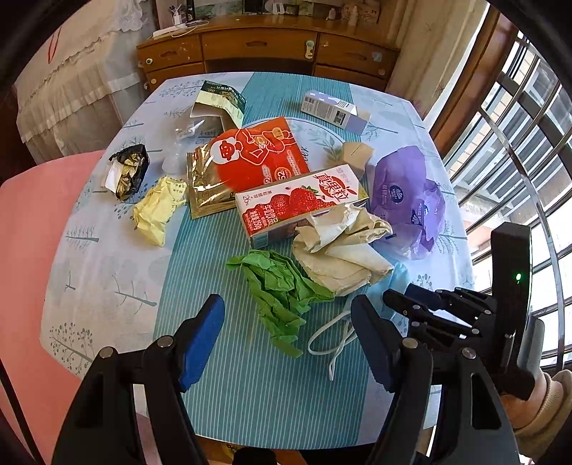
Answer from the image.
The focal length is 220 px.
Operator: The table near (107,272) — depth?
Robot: 20.8 centimeters
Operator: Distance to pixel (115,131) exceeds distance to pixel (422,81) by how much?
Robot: 40.8 centimeters
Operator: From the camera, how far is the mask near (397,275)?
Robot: 21.6 centimeters
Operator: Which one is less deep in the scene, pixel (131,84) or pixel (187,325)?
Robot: pixel (187,325)
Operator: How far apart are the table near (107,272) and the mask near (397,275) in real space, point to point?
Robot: 34.5 centimeters
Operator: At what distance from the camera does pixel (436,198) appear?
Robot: 21.6 centimeters
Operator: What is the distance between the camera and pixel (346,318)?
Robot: 21.1 centimeters
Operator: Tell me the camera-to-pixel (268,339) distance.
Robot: 19.9 centimeters
